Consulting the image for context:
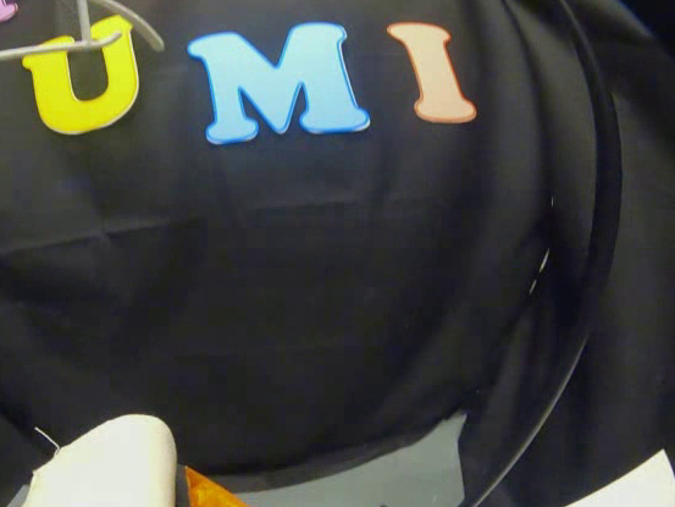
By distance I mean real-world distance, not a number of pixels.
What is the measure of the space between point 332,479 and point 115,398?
836 millimetres

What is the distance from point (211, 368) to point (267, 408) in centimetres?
24.0

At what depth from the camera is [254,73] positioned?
791mm

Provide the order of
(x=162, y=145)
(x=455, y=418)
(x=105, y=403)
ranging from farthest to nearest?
(x=455, y=418), (x=105, y=403), (x=162, y=145)

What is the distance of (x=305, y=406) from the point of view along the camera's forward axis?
1.105 meters

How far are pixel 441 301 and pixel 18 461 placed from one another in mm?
1596

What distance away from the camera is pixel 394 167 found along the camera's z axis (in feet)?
3.080

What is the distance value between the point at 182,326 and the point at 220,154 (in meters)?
0.503

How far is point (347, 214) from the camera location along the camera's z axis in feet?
3.094

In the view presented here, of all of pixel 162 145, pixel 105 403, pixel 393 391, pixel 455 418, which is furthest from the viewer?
pixel 455 418

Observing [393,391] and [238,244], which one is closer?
[238,244]

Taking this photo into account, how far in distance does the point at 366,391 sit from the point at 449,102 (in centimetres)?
94.8

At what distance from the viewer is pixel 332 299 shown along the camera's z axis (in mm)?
1005

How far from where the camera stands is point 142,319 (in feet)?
2.918

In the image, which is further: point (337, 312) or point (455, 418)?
point (455, 418)

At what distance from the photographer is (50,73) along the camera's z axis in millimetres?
657

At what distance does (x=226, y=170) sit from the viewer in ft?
2.757

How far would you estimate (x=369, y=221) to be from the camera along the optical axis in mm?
962

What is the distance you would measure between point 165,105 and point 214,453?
1.192 m

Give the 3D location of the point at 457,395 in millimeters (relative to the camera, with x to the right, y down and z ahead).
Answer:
(475, 531, 1297)

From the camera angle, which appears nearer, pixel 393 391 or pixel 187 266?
pixel 187 266

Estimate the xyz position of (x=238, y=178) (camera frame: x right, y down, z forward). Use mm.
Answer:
(-213, -194, 854)

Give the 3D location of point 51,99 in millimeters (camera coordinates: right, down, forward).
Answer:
(-611, -455, 678)
